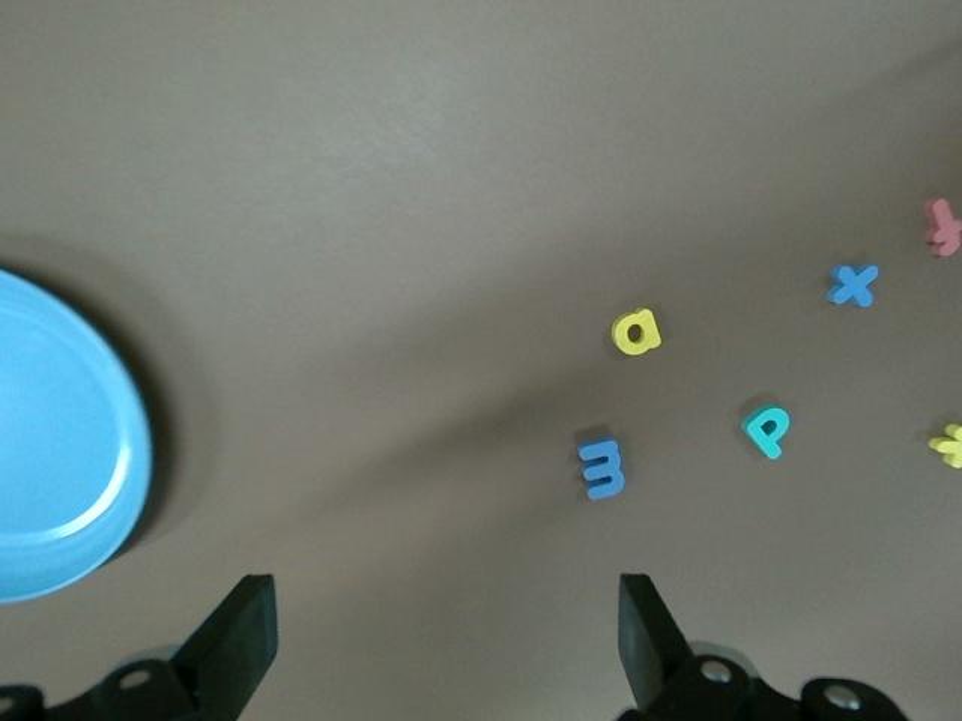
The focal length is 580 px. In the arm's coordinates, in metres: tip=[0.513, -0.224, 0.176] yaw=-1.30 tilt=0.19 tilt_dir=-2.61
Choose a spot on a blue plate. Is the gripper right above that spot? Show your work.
Blue plate: at (75, 431)
Spot straight below the gripper: (452, 389)
Gap right in the picture ≈ -0.214 m
Gap up in the picture ≈ -0.013 m
Picture right, in the arm's axes = (cos(yaw), sin(yaw)) = (cos(-1.30), sin(-1.30)) = (0.267, -0.964)
Picture up, in the arm's axes = (-sin(yaw), cos(yaw)) = (0.964, 0.267)
Move = gap right × picture right + gap up × picture up = -0.214 × (0.267, -0.964) + (-0.013) × (0.964, 0.267) = (-0.070, 0.203) m
New position = tip + move = (0.513, -0.224) + (-0.070, 0.203) = (0.443, -0.021) m
Distance to move = √((-0.070)² + 0.203²) = 0.215 m
Lined up (within 0.02 m)? 0.215 ≥ 0.02, so no
